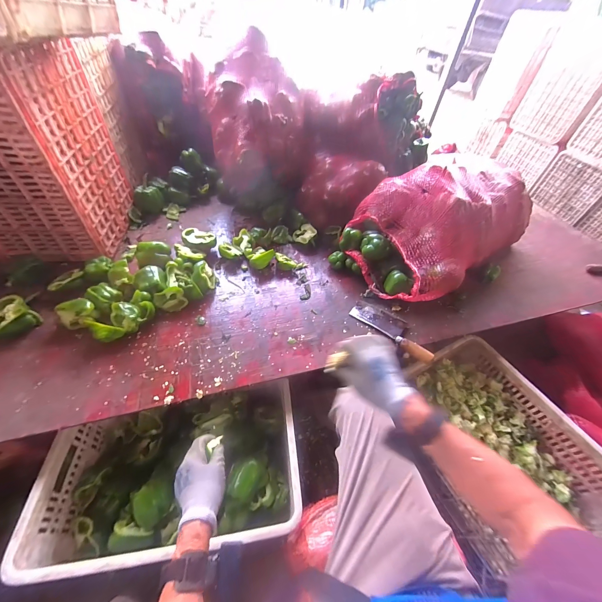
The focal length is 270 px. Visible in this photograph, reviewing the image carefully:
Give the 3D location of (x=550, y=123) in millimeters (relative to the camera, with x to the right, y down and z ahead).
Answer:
(1446, -1028, 1558)

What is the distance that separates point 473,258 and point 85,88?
127.9 centimetres

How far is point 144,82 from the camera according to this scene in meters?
1.044

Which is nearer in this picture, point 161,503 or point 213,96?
point 161,503

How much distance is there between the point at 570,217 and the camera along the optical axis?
1505mm

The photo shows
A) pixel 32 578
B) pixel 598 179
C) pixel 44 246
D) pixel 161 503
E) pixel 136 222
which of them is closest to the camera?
pixel 32 578

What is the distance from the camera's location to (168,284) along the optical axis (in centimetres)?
78.6

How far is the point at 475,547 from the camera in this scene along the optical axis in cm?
71.9

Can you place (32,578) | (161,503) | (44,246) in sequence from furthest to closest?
1. (44,246)
2. (161,503)
3. (32,578)

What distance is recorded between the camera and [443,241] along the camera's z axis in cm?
77.7

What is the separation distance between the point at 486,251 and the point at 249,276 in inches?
29.73

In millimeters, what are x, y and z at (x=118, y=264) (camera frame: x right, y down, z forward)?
(-540, -109, 792)

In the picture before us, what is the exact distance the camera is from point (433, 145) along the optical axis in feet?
7.544

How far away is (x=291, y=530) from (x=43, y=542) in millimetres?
526

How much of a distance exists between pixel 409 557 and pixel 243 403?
0.556 metres

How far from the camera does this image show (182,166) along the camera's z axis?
112.6 centimetres

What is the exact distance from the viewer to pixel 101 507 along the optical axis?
0.655 metres

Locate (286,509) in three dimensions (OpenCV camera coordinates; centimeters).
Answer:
(-3.4, 50.3, 64.8)

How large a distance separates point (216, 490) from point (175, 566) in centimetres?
9.1

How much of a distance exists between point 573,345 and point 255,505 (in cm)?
143.8

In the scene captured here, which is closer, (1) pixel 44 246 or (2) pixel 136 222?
(1) pixel 44 246

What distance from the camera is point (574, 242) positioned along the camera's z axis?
113.4 cm
